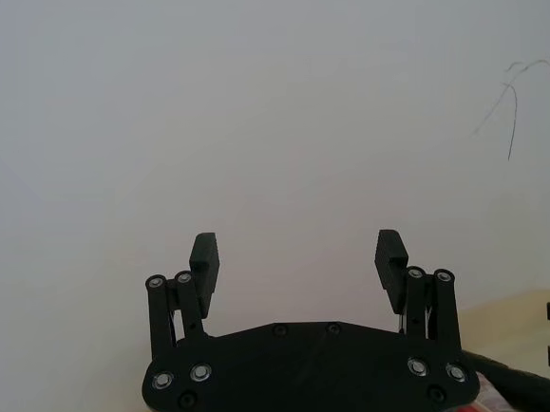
Q: Point column 175, row 195 is how far from point column 13, row 84? (in cm) Digits only.
A: 16.1
Q: Of point column 524, row 244 and point column 104, row 209, which lies nearer to the camera?
A: point column 104, row 209
Q: How far back from the lens is point column 361, row 3? (in cm) Digits only.
A: 40.2
Q: How much distance lies between point column 540, row 77 and point column 524, row 244, point to point? (in cm) Digits only.
A: 25.8
Q: Camera-to-point column 540, row 77 range? (in cm) Digits only.
A: 51.7
Q: Can you tell if point column 458, row 252 is closer to the camera than point column 13, row 84? Return a boolean.
A: false
Q: Taking 23 centimeters as the threshold, is point column 175, row 195 beyond it from the camera? Return a boolean.
A: true
